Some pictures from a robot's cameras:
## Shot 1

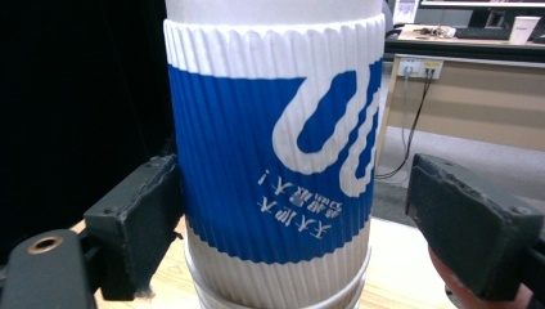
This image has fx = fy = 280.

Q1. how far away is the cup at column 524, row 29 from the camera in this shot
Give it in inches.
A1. around 42.7 inches

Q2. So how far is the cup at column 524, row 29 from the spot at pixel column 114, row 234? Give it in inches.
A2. around 60.2 inches

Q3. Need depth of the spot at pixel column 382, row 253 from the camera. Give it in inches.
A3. around 15.1 inches

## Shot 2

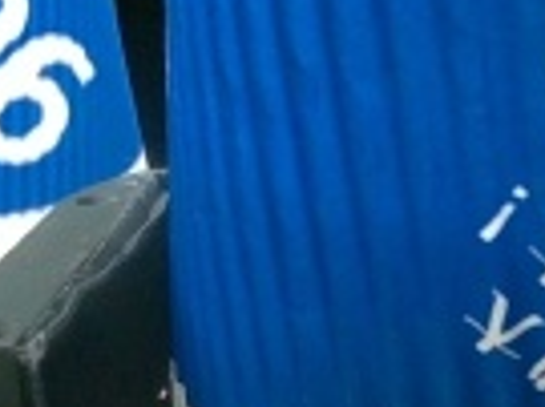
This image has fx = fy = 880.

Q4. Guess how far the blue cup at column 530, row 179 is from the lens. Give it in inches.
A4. around 2.1 inches

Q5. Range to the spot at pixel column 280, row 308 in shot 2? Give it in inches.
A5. around 2.5 inches

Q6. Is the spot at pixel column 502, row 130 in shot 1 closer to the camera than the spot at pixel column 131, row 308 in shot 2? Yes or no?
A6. no

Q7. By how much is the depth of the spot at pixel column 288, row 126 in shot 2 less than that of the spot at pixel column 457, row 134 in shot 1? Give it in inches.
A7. 48.6 inches

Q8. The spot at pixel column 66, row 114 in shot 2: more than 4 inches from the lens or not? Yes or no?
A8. yes

